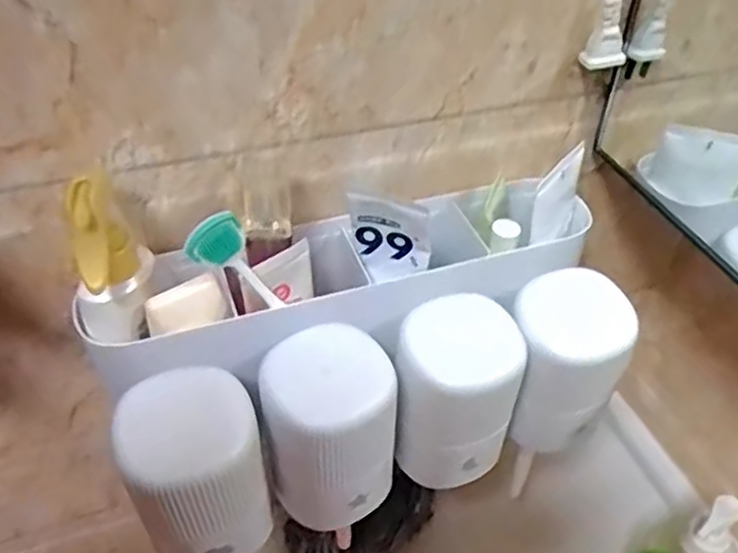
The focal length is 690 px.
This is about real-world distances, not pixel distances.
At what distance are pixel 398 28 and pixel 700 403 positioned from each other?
0.421 meters

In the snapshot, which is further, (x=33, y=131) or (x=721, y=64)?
(x=721, y=64)

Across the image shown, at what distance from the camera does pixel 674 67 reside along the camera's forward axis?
0.429 meters

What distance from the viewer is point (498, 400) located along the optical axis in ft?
1.222

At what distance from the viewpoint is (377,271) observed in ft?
1.365

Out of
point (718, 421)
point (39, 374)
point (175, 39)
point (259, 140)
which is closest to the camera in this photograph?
point (175, 39)

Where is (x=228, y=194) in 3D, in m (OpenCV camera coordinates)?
(-0.077, -0.045, 0.387)

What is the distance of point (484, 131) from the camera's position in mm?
419

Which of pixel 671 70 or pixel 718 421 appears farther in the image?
pixel 718 421

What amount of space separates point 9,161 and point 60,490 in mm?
263

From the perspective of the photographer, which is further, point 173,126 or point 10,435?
point 10,435

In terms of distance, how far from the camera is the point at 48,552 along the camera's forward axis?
53.5 cm

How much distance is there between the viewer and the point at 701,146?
419 millimetres

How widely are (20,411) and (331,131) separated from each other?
0.258 meters

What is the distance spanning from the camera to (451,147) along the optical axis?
0.420 meters

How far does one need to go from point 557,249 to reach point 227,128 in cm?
20.7

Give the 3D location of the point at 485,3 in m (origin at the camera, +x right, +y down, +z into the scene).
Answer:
(0.061, -0.143, 0.362)

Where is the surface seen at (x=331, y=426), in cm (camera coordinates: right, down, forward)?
(-1.8, 7.4, 33.8)

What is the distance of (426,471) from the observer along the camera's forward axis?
1.325 ft

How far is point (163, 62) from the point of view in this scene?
0.337 metres

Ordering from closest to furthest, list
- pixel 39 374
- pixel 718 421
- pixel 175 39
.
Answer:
1. pixel 175 39
2. pixel 39 374
3. pixel 718 421

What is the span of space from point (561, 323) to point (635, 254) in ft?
0.658

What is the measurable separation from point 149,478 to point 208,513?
4.4cm
